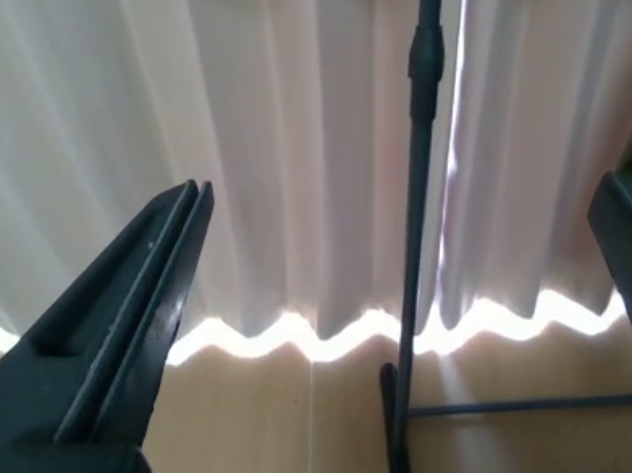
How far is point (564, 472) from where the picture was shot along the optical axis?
0.93 metres

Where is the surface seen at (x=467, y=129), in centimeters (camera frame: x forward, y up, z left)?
(84.0, 17.8, -25.1)

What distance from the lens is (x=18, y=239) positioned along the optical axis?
3.509ft

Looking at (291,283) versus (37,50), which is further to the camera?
(291,283)

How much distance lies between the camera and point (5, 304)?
3.976 feet

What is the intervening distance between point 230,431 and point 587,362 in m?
0.75

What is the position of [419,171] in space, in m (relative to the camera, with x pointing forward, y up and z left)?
(0.589, 0.075, -0.118)

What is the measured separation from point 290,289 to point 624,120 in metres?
0.74

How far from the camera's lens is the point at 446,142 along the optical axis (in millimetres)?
857

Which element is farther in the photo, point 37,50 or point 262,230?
point 262,230

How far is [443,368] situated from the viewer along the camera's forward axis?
1.10m

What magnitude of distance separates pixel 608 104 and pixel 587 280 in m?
0.42

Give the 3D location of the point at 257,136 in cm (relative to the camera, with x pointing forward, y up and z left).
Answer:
(90.0, 17.3, 9.7)

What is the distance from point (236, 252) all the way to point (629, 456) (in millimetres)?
838

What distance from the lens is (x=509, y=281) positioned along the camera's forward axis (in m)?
1.08

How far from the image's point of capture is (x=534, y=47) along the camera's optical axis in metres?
0.76

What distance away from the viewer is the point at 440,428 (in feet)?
3.29

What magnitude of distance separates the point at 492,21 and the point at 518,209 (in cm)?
37.1

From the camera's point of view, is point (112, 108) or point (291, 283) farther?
point (291, 283)

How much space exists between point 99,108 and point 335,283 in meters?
0.54

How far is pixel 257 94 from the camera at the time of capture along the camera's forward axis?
0.85 m
